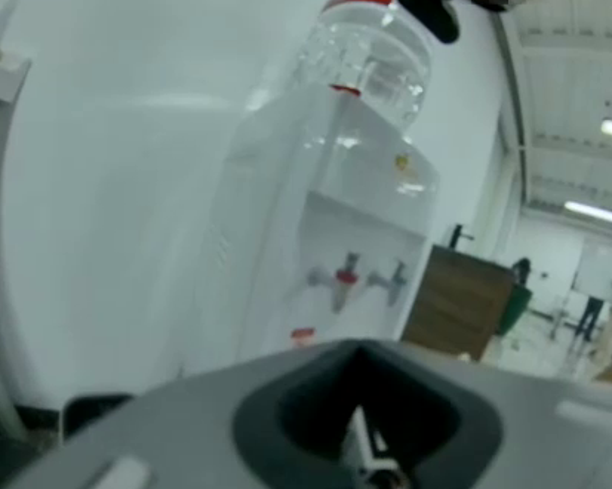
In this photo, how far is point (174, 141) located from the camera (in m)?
0.395

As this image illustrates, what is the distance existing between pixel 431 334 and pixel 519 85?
3296mm

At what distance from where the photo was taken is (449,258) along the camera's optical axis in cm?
96.3

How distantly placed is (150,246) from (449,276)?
1.158m

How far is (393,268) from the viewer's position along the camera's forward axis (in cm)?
33.5

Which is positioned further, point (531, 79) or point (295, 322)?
point (531, 79)

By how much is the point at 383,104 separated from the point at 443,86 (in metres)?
0.983

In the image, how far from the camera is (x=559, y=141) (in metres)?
2.092

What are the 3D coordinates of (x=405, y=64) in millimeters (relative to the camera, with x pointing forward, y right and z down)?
(278, 150, -300)

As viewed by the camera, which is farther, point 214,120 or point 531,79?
point 531,79

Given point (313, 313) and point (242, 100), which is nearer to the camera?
point (313, 313)

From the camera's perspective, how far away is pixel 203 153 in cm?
43.5

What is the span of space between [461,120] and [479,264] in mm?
911

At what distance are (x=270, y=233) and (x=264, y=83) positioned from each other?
433 millimetres

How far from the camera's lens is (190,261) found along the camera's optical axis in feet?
1.590

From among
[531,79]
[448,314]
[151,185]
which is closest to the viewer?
[151,185]

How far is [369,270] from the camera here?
0.309 m

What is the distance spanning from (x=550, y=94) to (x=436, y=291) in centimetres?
356.3

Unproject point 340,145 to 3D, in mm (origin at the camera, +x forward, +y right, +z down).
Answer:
(203, 30, -96)

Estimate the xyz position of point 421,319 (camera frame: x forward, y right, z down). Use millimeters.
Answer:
(1059, 598, 414)

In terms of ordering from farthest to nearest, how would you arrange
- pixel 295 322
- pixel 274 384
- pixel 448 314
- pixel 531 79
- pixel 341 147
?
pixel 531 79, pixel 448 314, pixel 295 322, pixel 341 147, pixel 274 384

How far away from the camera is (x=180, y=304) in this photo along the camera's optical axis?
49.3cm

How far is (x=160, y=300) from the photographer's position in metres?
0.465
